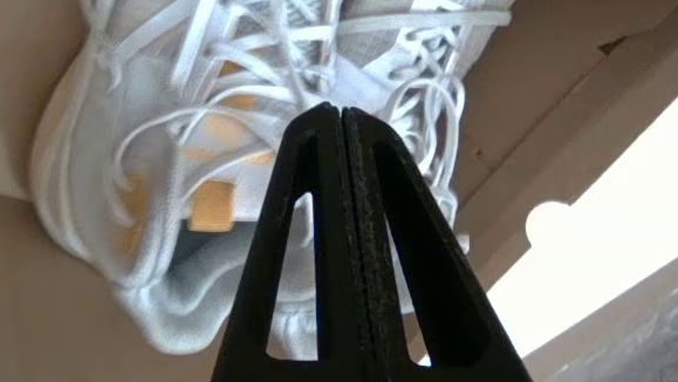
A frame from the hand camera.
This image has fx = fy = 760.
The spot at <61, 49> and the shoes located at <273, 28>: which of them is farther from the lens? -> the spot at <61, 49>
